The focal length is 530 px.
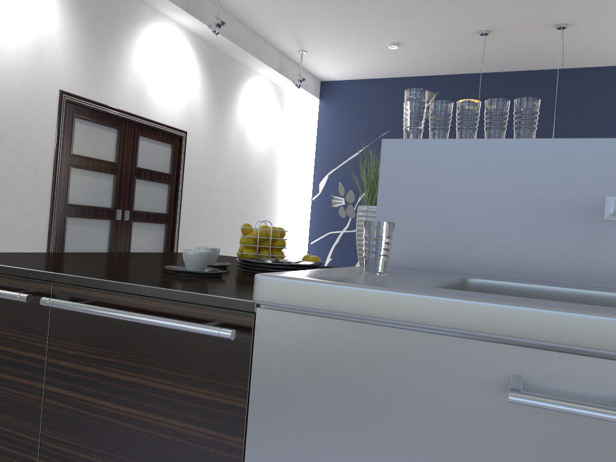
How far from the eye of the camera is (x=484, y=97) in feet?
25.2

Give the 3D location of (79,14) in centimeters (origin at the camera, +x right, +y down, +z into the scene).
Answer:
(-203, -191, 472)

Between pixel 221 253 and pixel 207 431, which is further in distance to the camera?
pixel 221 253

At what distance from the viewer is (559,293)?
52.5 inches

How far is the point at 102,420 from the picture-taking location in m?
1.16

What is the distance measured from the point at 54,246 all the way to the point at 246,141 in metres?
3.35

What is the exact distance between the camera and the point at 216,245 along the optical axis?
272 inches

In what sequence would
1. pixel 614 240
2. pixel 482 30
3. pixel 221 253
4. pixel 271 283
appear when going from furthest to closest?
pixel 221 253, pixel 482 30, pixel 614 240, pixel 271 283

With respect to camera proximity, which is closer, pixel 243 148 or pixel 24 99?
pixel 24 99

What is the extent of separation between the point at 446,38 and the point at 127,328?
20.7 feet

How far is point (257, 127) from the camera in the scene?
25.0ft

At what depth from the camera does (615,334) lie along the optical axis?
74 centimetres

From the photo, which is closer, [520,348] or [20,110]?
[520,348]

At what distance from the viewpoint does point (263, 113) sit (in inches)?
305

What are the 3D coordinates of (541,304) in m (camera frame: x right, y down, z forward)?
(0.36, 0.11, 0.82)

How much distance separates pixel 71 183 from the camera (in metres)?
4.81

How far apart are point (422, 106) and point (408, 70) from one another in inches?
261

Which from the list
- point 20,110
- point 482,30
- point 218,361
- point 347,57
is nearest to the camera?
point 218,361

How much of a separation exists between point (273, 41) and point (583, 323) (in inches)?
272

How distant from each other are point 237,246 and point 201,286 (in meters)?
6.23

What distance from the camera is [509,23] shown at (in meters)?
5.94

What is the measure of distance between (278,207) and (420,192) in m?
6.84

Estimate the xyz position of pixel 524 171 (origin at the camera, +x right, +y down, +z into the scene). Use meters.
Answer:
(0.60, -0.17, 1.48)
